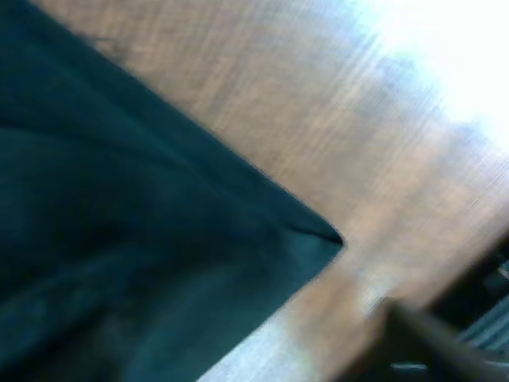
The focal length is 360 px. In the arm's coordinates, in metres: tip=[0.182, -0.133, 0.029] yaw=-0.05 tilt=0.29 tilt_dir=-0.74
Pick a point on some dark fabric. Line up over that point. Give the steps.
Dark fabric: pixel (88, 210)
Going straight down, the gripper lands at: (229, 219)
Gap right in the image ≈ -0.044 m
Gap up in the image ≈ 0.013 m
Image right, in the arm's axes = (cos(yaw), sin(yaw)) = (cos(-0.05), sin(-0.05)) = (0.999, -0.050)
Image up, in the arm's axes = (-sin(yaw), cos(yaw)) = (0.050, 0.999)
Move = gap right * image right + gap up * image up = -0.044 * (0.999, -0.050) + 0.013 * (0.050, 0.999) = (-0.043, 0.015) m
Target = tip + move = (0.182, -0.133) + (-0.043, 0.015) = (0.139, -0.118) m
Length of the move = sqrt((-0.043)^2 + 0.015^2) = 0.046 m
Lined up to begin with (within 0.02 m)? 0.046 >= 0.02, so no
